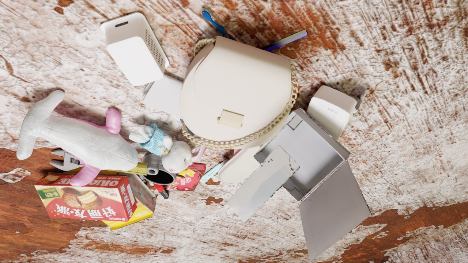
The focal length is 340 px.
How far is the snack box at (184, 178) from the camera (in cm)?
100.4
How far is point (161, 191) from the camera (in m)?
1.010
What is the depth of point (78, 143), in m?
0.685
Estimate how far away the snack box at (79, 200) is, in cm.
88.1
